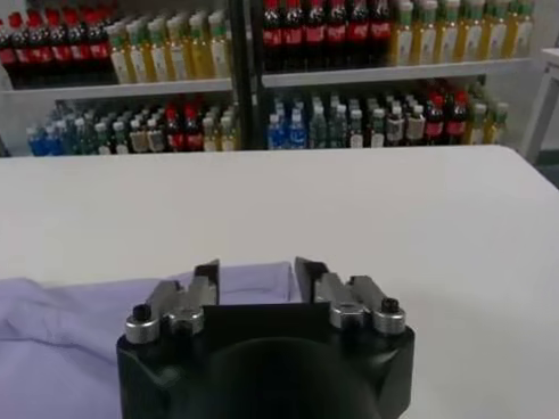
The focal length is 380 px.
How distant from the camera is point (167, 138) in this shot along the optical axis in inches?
57.77

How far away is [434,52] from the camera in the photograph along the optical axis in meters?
1.294

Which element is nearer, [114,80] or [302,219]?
[302,219]

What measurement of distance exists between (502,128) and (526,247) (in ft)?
3.907

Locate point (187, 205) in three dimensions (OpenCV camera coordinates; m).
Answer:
(-0.121, -0.005, 0.492)

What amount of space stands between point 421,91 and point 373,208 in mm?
1211

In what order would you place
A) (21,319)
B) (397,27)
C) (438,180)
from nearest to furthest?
(21,319) < (438,180) < (397,27)

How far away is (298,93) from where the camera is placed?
1.569 m

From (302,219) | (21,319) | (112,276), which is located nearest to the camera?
(21,319)

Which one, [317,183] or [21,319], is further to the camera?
[317,183]

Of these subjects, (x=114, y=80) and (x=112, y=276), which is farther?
(x=114, y=80)

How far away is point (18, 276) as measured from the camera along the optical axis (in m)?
0.392

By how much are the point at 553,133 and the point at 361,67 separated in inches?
57.44

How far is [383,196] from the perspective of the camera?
19.01 inches

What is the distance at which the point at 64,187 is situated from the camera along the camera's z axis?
55.7 centimetres

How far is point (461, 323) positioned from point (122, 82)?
139.5cm

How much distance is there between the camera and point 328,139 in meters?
1.438

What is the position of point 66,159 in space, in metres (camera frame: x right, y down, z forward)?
(-0.369, -0.086, 0.640)

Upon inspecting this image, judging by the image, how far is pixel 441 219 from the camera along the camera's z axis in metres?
0.433

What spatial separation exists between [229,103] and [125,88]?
0.415 meters

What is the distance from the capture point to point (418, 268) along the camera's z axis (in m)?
0.369

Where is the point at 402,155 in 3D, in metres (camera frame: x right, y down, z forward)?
(0.185, -0.081, 0.576)

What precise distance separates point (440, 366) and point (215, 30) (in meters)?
1.291
